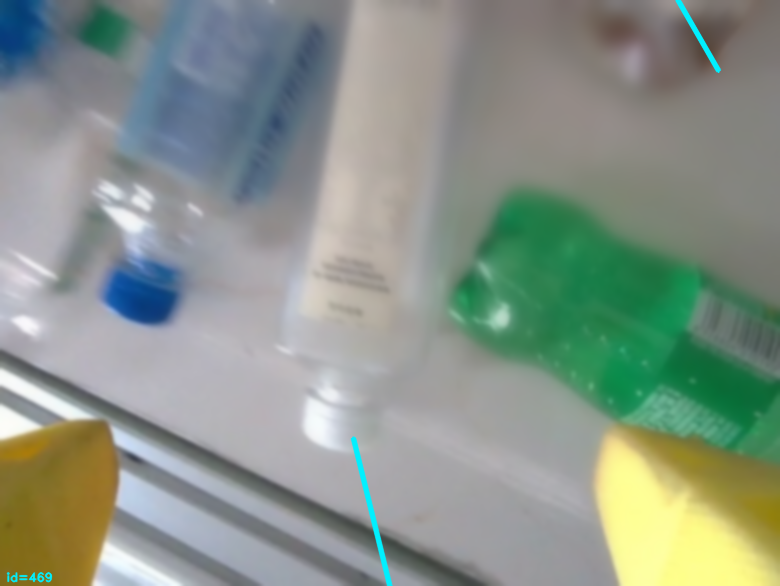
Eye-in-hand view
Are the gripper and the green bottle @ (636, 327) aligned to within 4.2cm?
No.
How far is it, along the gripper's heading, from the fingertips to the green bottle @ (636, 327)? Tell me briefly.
The green bottle @ (636, 327): 9.5cm.
